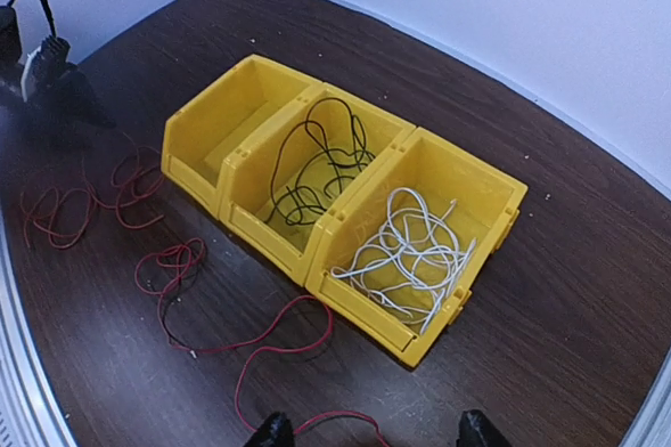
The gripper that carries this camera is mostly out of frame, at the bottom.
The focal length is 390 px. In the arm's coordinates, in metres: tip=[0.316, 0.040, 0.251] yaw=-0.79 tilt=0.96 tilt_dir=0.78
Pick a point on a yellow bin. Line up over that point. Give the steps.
Yellow bin: pixel (428, 165)
Spot straight below the gripper: (378, 436)
Error right in the image ≈ 0.053 m
Error up in the image ≈ 0.243 m
Image right, in the arm's axes = (cos(yaw), sin(yaw)) = (cos(-0.79), sin(-0.79)) = (0.704, -0.710)
Image up, in the arm's axes = (-sin(yaw), cos(yaw)) = (0.710, 0.704)
Move = error right · image right + error up · image up = 0.053 · (0.704, -0.710) + 0.243 · (0.710, 0.704) = (0.210, 0.133) m
Goal = tip + move = (0.316, 0.040) + (0.210, 0.133) = (0.526, 0.173) m
Distance to move = √(0.210² + 0.133²) = 0.249 m
Already lined up (within 0.02 m)? 0.249 ≥ 0.02, so no
